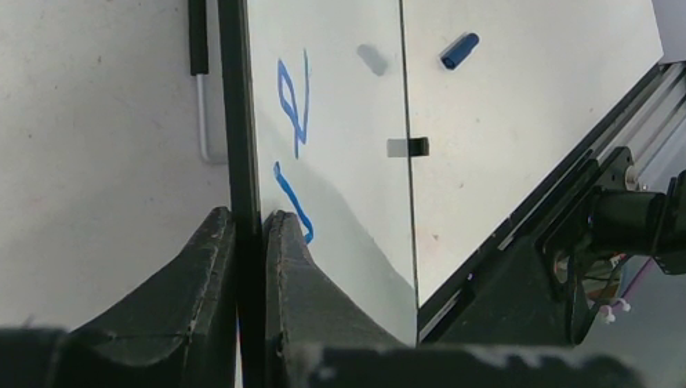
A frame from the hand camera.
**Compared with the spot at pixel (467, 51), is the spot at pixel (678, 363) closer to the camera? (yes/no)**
No.

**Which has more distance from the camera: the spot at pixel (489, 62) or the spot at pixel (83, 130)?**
It's the spot at pixel (489, 62).

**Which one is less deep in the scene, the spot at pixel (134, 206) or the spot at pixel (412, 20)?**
The spot at pixel (134, 206), it seems.

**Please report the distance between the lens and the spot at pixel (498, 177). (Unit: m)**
The camera is 0.533 m from the spot at pixel (498, 177).

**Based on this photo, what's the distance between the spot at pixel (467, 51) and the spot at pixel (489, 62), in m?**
0.039 m or so.

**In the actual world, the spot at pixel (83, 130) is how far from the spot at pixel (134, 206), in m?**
Somewhere around 0.048 m.

